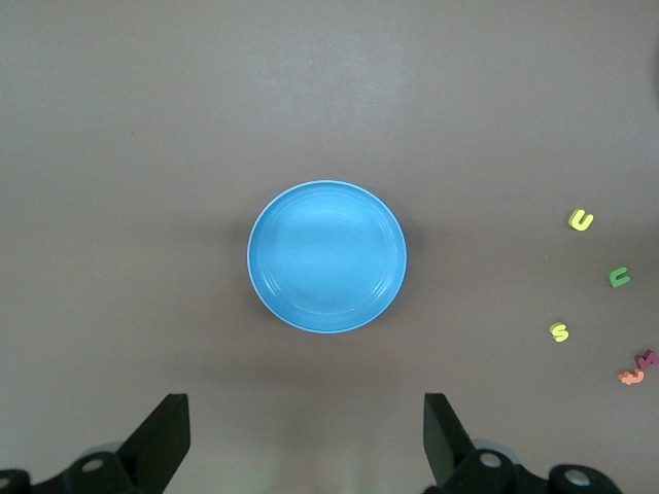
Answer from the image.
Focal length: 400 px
Query: How far from the camera would you say the point at (580, 86) is? Answer in inches. Return JSON.
Result: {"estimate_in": 18.3}
Query: Tell me the distance from the viewpoint to the point at (286, 172). Answer in inches. Return JSON.
Result: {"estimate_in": 19.3}
Query: Straight-line distance, the point at (580, 86) to the point at (424, 378)? Answer in inches. Return JSON.
Result: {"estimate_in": 16.5}
Query: The point at (187, 360) farther than the point at (47, 114) by? Answer in inches. Return JSON.
Result: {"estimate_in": 3.3}
Query: camera to the point at (638, 289) distance pls
Answer in inches. Return JSON.
Result: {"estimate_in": 21.0}
